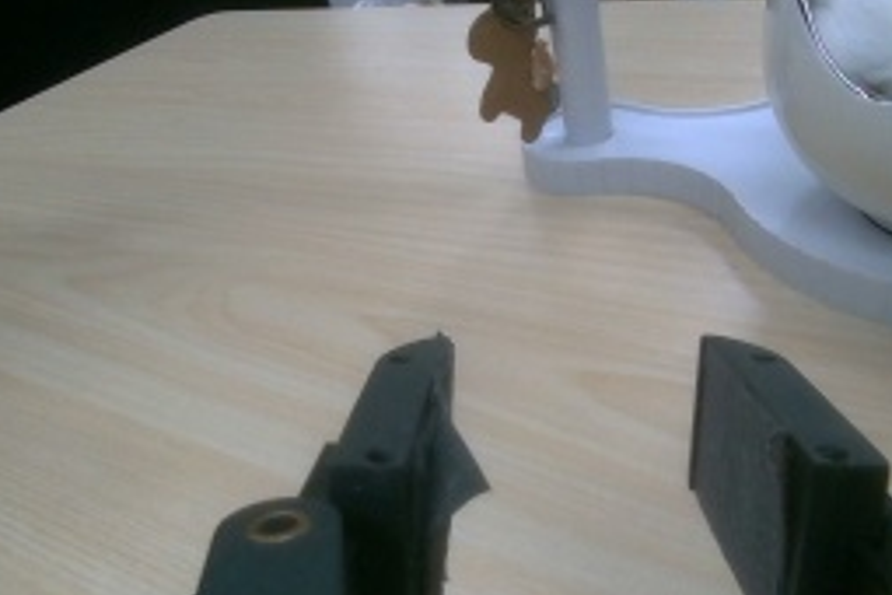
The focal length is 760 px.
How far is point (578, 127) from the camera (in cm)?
31.2
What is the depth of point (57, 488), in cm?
23.1
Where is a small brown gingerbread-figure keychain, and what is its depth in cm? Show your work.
Location: (505, 43)
Edge pixels: (469, 40), (538, 33)
Span in pixels = sqrt((538 - 469)^2 + (40 - 33)^2) = 69 px
Physical span ≈ 2.7 cm
Depth = focal length * physical span / span in pixels = 760 * 2.7 / 69 = 29.7 cm
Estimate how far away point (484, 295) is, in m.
0.268
